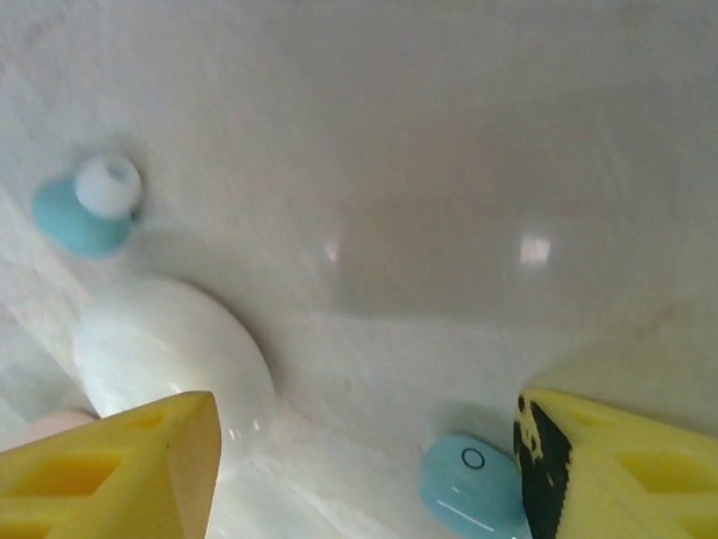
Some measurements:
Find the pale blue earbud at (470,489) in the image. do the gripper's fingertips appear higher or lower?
higher
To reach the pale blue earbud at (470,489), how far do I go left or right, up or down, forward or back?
19 mm right, 14 mm down, 3 mm back
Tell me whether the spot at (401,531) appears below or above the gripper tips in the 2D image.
below
